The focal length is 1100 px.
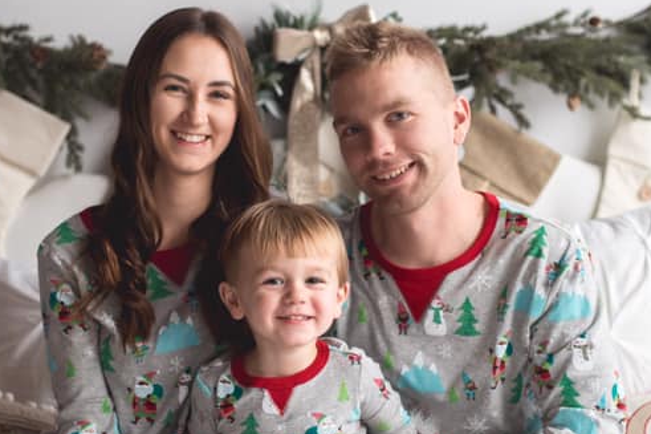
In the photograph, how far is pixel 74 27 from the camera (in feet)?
7.37

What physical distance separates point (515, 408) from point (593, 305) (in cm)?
19

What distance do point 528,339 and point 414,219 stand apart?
0.81ft

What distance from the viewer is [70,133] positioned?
2264mm

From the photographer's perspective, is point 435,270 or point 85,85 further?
point 85,85

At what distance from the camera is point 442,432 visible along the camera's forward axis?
1.67 metres

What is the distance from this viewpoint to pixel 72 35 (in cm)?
224

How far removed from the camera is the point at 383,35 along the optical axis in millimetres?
1643

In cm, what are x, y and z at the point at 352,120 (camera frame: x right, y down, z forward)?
(4, -14, 163)

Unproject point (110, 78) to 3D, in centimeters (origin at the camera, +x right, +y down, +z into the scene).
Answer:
(-43, -28, 221)

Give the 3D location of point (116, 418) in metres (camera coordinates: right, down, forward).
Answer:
(-0.31, 0.30, 1.63)

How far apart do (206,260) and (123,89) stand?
0.29 metres

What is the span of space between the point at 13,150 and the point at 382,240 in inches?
34.9

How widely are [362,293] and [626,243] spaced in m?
0.70

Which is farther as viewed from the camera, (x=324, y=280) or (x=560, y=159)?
(x=560, y=159)

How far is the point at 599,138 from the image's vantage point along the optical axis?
2.43 metres

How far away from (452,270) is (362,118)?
0.26 m

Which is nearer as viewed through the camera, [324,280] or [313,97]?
[324,280]

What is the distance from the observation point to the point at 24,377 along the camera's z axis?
2010 mm

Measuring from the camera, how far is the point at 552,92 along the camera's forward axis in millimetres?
2391

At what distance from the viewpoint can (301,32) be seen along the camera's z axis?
7.22 ft
